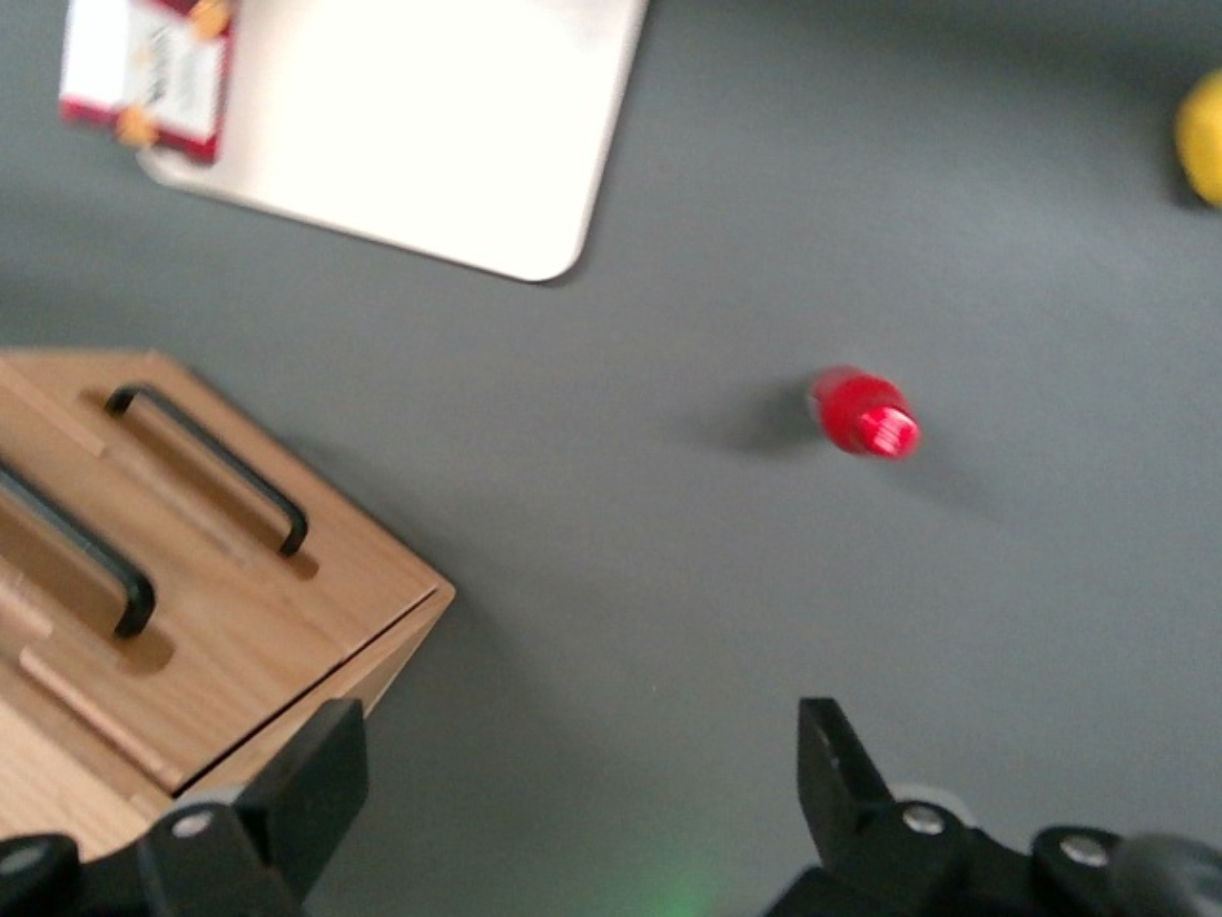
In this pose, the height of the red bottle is 0.188 m.
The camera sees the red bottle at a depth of 0.417 m.
